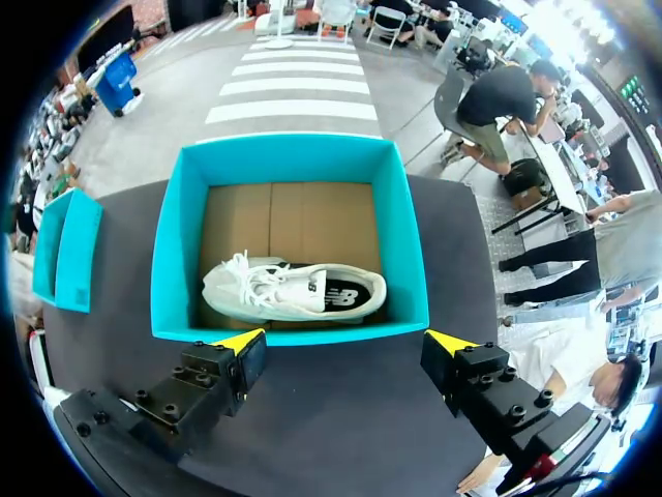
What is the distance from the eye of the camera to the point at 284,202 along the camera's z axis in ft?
1.34

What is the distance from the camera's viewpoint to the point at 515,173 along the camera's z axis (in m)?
1.56

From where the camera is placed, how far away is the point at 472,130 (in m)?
1.07

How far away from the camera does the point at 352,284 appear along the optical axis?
34.8 cm

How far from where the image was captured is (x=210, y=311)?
33.3cm

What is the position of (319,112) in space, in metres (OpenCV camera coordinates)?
(-0.218, -1.169, 1.509)

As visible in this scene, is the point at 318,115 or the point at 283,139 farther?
the point at 318,115

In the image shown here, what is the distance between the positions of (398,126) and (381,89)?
2.035 ft

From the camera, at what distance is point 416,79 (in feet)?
6.58

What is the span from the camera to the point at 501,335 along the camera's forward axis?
127.0cm

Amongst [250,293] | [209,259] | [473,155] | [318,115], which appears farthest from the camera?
[318,115]

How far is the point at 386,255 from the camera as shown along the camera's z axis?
0.39 meters

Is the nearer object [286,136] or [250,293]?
[250,293]

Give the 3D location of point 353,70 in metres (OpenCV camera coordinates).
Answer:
(0.085, -2.049, 1.792)

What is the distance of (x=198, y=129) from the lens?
50.63 inches

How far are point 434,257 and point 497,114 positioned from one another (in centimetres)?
123.7

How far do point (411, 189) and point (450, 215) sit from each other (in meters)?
0.12

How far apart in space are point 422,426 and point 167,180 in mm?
817

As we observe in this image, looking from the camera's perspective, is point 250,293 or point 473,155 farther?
point 473,155

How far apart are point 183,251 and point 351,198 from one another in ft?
1.10

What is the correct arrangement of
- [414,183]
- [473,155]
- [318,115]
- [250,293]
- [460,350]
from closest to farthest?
[460,350] → [250,293] → [414,183] → [473,155] → [318,115]

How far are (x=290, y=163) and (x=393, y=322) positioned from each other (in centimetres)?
33.9

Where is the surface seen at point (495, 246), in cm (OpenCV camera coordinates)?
(123.6, -6.4, 148.7)
